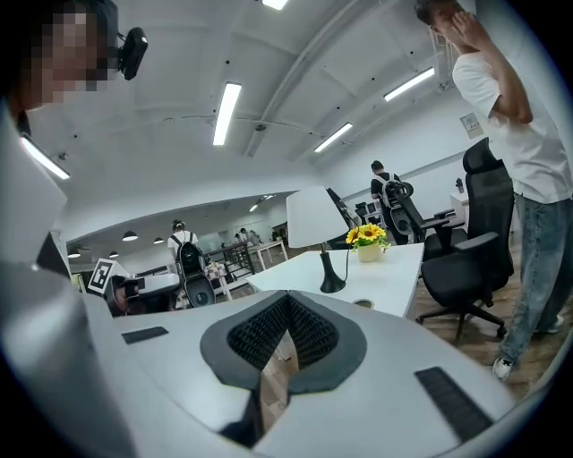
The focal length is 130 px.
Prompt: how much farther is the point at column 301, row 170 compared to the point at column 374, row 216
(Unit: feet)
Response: 4.4 feet

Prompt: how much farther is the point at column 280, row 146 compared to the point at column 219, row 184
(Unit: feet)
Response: 1.9 feet

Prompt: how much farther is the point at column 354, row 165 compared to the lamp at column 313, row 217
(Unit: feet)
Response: 11.7 feet

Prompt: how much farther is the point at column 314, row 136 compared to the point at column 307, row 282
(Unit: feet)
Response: 9.6 feet

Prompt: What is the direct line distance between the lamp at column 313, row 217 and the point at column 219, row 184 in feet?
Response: 11.9 feet

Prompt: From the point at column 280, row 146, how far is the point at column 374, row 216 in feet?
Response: 11.6 feet

